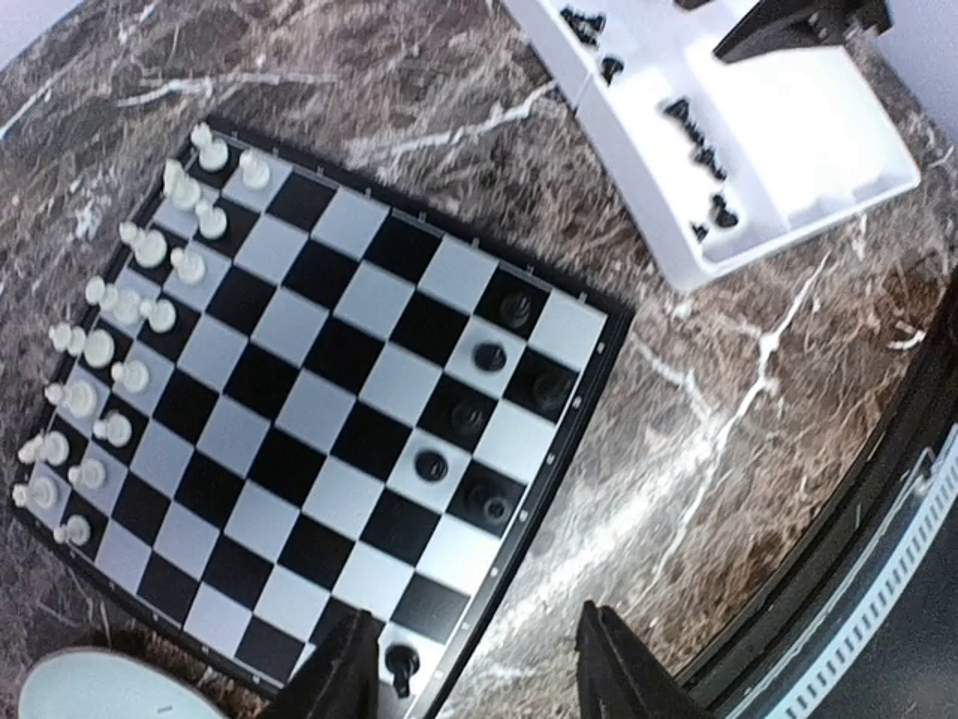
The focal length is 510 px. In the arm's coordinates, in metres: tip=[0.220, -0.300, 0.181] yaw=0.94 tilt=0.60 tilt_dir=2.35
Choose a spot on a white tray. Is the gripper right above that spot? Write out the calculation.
White tray: at (806, 141)
Spot straight below the gripper: (443, 527)
Gap right in the image ≈ 0.271 m
Gap up in the image ≈ 0.248 m
Image right, in the arm's axes = (cos(yaw), sin(yaw)) = (cos(0.94), sin(0.94)) = (0.590, 0.808)
Image up, in the arm's axes = (-sin(yaw), cos(yaw)) = (-0.808, 0.590)
Move = gap right * image right + gap up * image up = 0.271 * (0.590, 0.808) + 0.248 * (-0.808, 0.590) = (-0.040, 0.365) m
Goal = tip + move = (0.220, -0.300) + (-0.040, 0.365) = (0.180, 0.065) m
Length of the move = sqrt((-0.040)^2 + 0.365^2) = 0.367 m
Lined up (within 0.02 m)? 0.367 >= 0.02, so no
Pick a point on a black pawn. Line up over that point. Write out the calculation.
Black pawn: at (400, 658)
Spot straight below the gripper: (443, 527)
Gap right in the image ≈ -0.023 m
Gap up in the image ≈ -0.070 m
Image right, in the arm's axes = (cos(yaw), sin(yaw)) = (cos(0.94), sin(0.94)) = (0.590, 0.808)
Image up, in the arm's axes = (-sin(yaw), cos(yaw)) = (-0.808, 0.590)
Move = gap right * image right + gap up * image up = -0.023 * (0.590, 0.808) + (-0.070) * (-0.808, 0.590) = (0.043, -0.060) m
Goal = tip + move = (0.220, -0.300) + (0.043, -0.060) = (0.263, -0.360) m
Length of the move = sqrt(0.043^2 + (-0.060)^2) = 0.074 m
Lined up before the move (within 0.02 m)? 0.074 >= 0.02, so no
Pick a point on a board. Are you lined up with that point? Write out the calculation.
Board: at (264, 508)
Spot straight below the gripper: (443, 527)
Gap right in the image ≈ -0.089 m
Gap up in the image ≈ 0.008 m
Image right, in the arm's axes = (cos(yaw), sin(yaw)) = (cos(0.94), sin(0.94)) = (0.590, 0.808)
Image up, in the arm's axes = (-sin(yaw), cos(yaw)) = (-0.808, 0.590)
Move = gap right * image right + gap up * image up = -0.089 * (0.590, 0.808) + 0.008 * (-0.808, 0.590) = (-0.059, -0.067) m
Goal = tip + move = (0.220, -0.300) + (-0.059, -0.067) = (0.161, -0.367) m
Length of the move = sqrt((-0.059)^2 + (-0.067)^2) = 0.089 m
Lined up (within 0.02 m)? 0.089 >= 0.02, so no
